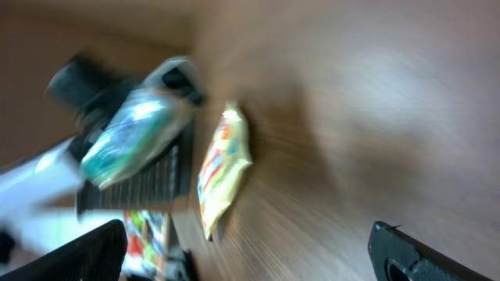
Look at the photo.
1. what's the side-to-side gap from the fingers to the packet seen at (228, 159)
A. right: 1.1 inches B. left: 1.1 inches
B
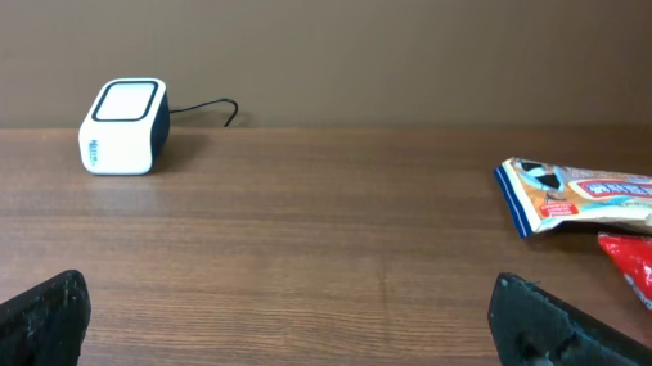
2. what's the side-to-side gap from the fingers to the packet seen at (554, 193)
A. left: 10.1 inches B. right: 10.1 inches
B
